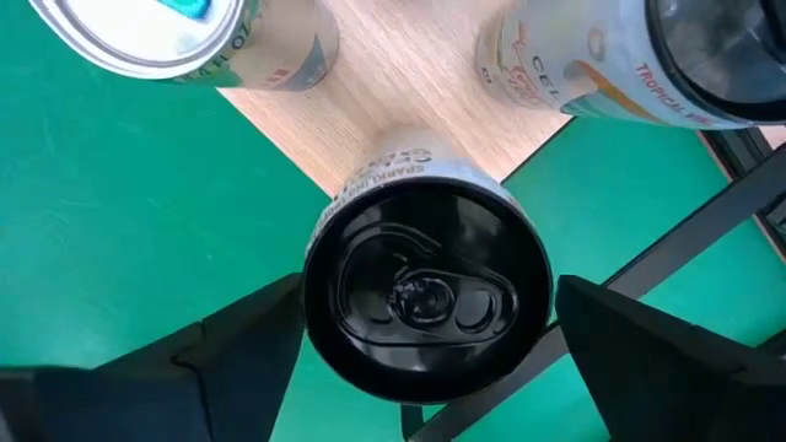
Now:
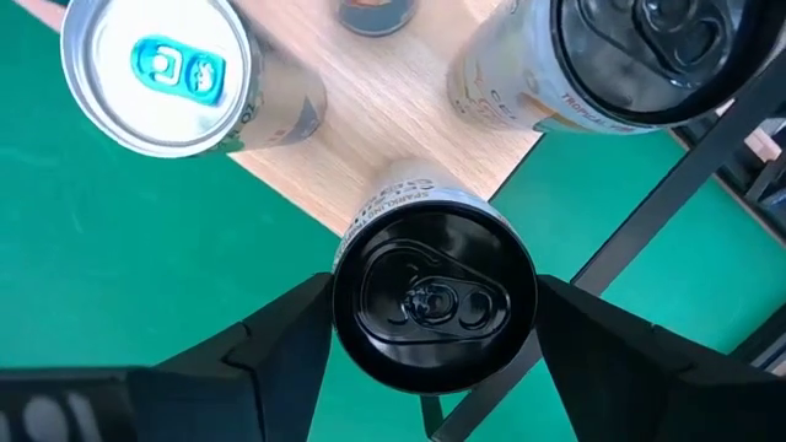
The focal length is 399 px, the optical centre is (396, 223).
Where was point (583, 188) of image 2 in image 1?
[599, 184]
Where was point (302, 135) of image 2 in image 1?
[307, 82]
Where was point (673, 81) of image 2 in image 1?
[782, 67]
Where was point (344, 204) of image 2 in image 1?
[343, 166]
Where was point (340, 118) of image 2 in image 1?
[352, 70]
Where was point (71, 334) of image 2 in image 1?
[37, 265]
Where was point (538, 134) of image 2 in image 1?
[566, 118]
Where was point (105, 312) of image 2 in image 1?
[74, 246]
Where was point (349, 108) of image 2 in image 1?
[363, 60]
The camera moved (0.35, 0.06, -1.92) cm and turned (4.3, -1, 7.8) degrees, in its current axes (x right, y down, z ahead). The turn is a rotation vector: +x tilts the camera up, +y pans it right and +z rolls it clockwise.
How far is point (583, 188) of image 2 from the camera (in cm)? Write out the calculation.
Match in image 1: (599, 184)
Lens distortion: small
Corrected for the turn = (599, 184) rotated by (-4.3, 1, -7.8) degrees = (601, 186)
Parallax in x = 601 - 583 = 18 px
Pixels from centre = 601 - 396 = 205 px
Depth = (focal length × move right - pixels from centre × move ahead) / parallax = (399 × 0.35 - 205 × (-1.92)) / 18 = (139.65 - (-393.6)) / 18 = 533.25 / 18 = 29.6 cm
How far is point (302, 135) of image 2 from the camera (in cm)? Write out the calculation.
Match in image 1: (307, 82)
Lens distortion: small
Corrected for the turn = (307, 82) rotated by (-4.3, 1, -7.8) degrees = (300, 128)
Parallax in y = 128 - 135 = -7 px, too small to triangulate
Estimated depth ≈ 21.6 cm
